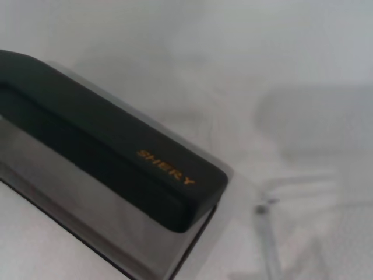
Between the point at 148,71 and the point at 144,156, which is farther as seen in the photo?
the point at 148,71

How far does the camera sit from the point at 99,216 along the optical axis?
0.236m

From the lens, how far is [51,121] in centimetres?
17.5

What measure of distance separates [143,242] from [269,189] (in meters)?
0.088

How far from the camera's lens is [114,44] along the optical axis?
269 millimetres

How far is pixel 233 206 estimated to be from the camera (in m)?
0.228

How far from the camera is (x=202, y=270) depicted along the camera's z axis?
0.221m

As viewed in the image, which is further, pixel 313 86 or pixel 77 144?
pixel 313 86

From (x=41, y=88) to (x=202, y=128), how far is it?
0.104m

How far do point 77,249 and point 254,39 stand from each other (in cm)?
19.0

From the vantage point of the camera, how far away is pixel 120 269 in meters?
0.227

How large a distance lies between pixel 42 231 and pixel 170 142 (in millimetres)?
108

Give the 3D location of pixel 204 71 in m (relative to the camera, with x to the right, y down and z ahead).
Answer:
(0.010, -0.050, 0.255)

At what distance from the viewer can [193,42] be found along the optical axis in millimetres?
262

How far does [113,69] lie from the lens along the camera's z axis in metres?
0.263

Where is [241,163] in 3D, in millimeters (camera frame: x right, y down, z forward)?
(34, 15, 234)

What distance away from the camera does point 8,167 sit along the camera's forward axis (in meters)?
0.249

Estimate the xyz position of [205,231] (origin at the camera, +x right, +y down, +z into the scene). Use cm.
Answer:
(0.9, 5.8, 22.6)

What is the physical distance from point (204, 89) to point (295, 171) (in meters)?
0.084

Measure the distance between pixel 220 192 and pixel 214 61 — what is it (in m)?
0.108
